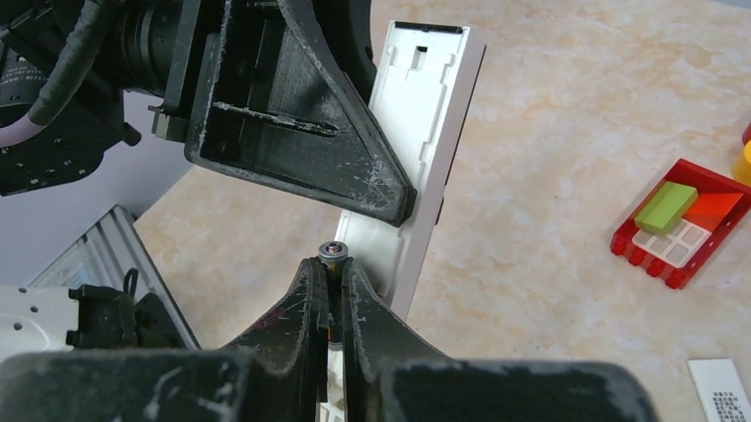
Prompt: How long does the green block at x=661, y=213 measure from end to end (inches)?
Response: 2.1 inches

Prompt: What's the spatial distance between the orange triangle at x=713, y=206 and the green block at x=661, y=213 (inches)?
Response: 1.5 inches

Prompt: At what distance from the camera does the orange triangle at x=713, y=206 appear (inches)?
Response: 14.3 inches

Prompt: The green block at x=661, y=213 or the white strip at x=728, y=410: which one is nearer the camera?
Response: the white strip

